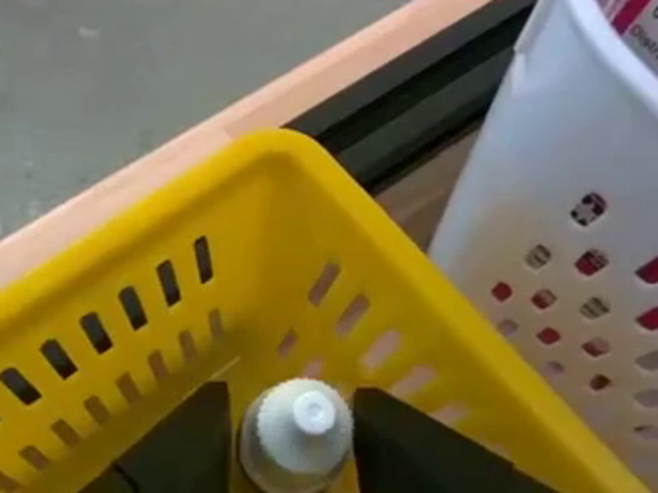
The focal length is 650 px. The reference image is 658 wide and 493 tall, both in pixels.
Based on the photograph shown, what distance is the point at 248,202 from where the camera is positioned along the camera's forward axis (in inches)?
4.13

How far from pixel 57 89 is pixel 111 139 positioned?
15.3 centimetres

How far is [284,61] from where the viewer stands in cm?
125.2

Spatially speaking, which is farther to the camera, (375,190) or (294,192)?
(375,190)

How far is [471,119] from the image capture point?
167 millimetres

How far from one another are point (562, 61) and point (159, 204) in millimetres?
55

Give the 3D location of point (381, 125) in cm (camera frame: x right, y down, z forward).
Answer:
(1.1, -2.7, 15.4)

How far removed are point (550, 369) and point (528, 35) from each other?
0.066 meters

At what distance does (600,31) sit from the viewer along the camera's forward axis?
76mm

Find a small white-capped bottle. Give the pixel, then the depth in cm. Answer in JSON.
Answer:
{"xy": [292, 439], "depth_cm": 9.4}

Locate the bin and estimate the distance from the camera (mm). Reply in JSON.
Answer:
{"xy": [87, 333], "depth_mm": 99}

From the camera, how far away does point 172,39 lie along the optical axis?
4.061 ft

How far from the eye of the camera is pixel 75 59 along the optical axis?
1188mm

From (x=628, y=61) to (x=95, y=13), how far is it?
1337mm

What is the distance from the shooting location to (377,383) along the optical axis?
4.58 inches

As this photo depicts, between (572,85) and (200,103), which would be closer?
(572,85)

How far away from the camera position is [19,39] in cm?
119.1

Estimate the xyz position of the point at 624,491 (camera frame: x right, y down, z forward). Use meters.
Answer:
(0.038, 0.032, 0.089)
